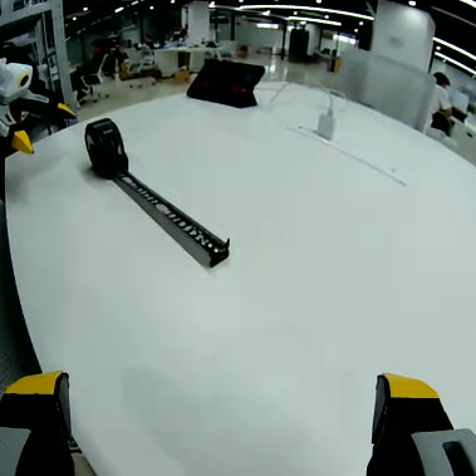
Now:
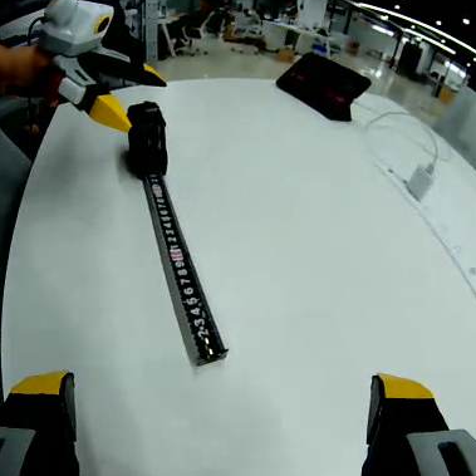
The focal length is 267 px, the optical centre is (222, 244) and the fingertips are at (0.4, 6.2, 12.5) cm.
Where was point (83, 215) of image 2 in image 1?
[68, 215]
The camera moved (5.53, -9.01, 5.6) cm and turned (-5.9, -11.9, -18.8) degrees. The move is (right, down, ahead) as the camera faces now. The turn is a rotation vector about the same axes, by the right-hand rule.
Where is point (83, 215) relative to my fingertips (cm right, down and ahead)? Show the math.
In image 1: (68, 215)
Lens distortion: large, but it mostly cancels out here
Corrected for the turn = (68, 215) rotated by (5.9, 11.9, 18.8) degrees = (151, 154)
Disparity in x = 151 - 83 = 68 px
Pixels from centre = 151 - 222 = -71 px
Depth = (focal length * move right - pixels from centre * move ahead) / disparity = (267 * 5.53 - (-71) * 5.6) / 68 = (1476.51 - (-397.6)) / 68 = 1874.11 / 68 = 27.6 cm
Right of the camera: about -16.0 cm
Down from the camera: about -3.4 cm
From the fingertips = (right, down, depth) - fingertips = (-16.0, -3.4, 27.6) - (0.4, 6.2, 12.5) = (-16.4, -9.6, 15.1) cm
If I closed now, would that point be between the fingertips? no
